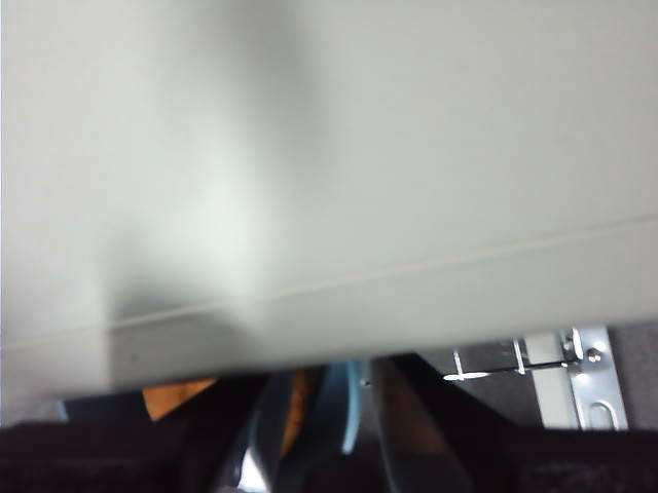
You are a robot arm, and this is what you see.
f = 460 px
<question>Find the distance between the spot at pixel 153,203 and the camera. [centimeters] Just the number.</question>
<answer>7.6</answer>
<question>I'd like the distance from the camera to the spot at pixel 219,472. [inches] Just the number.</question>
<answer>2.7</answer>
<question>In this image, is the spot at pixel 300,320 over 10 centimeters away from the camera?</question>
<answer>no</answer>
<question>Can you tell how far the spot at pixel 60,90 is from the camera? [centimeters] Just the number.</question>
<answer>7.9</answer>
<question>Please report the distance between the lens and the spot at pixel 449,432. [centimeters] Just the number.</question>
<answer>7.5</answer>
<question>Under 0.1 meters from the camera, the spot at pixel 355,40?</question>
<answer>yes</answer>
